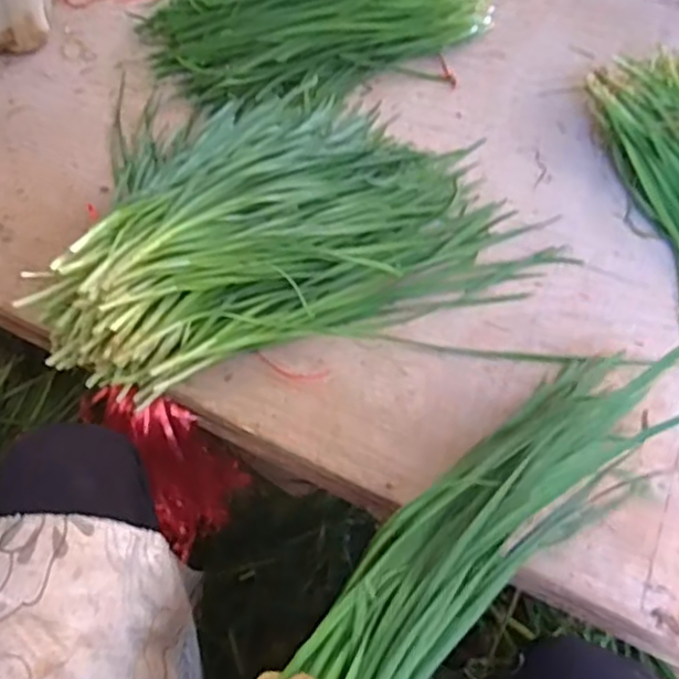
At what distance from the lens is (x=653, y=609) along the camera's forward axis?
0.506 meters

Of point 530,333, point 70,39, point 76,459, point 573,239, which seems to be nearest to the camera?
point 76,459

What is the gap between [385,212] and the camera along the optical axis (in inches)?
27.98

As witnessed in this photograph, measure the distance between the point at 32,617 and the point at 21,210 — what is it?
1.472 ft

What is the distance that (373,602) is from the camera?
422mm

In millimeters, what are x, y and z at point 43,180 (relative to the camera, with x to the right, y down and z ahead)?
(-326, -174, 748)

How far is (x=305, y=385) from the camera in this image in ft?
1.965

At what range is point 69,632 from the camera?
432 millimetres

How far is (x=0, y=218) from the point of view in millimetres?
705

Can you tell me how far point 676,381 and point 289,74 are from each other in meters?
0.541

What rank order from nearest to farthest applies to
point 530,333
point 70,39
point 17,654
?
point 17,654 < point 530,333 < point 70,39

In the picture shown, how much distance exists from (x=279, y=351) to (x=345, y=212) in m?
0.154

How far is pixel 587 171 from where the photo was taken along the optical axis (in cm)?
80.0

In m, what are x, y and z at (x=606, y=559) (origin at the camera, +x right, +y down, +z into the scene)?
(0.182, 0.152, 0.525)

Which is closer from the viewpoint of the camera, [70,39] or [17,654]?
[17,654]

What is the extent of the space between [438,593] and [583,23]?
0.863m

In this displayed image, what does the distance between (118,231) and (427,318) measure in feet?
0.923

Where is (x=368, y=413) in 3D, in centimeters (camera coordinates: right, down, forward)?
(2.0, 5.9, 58.7)

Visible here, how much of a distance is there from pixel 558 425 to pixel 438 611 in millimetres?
148

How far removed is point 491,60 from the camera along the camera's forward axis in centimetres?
93.7

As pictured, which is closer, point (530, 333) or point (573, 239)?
point (530, 333)

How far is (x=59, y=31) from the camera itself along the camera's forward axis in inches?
37.61

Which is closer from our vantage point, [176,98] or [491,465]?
[491,465]
